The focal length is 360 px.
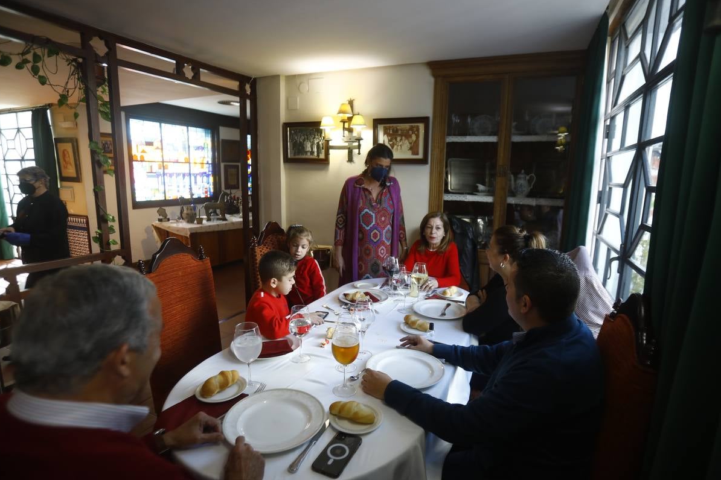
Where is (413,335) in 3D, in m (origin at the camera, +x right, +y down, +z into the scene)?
(0.22, 0.39, 1.47)

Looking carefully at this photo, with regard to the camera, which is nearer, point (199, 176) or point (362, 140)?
point (362, 140)

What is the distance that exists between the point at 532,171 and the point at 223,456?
3.34 meters

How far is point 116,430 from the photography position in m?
0.72

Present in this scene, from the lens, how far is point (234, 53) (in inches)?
131

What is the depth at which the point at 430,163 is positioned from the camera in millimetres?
3586

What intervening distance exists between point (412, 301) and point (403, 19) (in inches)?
76.5

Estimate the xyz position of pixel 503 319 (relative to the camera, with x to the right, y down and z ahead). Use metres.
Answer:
(0.64, 0.36, 1.59)

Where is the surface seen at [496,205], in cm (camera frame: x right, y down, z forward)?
(132, -34, 345)

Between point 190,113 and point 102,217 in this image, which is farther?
point 190,113

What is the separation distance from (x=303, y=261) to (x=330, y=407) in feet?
5.30

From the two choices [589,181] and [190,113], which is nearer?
[589,181]

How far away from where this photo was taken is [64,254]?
3023 mm

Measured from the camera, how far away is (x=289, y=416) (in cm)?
102

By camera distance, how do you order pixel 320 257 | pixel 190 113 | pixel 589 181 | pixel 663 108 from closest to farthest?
pixel 663 108 → pixel 589 181 → pixel 320 257 → pixel 190 113

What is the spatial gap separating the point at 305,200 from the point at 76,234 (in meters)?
3.13

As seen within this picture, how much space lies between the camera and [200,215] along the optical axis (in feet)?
21.2

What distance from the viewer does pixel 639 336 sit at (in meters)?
0.89

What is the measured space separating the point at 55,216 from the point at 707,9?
3.96 m

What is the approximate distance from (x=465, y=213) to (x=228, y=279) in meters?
3.66

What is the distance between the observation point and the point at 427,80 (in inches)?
138

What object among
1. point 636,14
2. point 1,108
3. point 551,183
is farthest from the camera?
point 1,108

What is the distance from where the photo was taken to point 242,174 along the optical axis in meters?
3.67
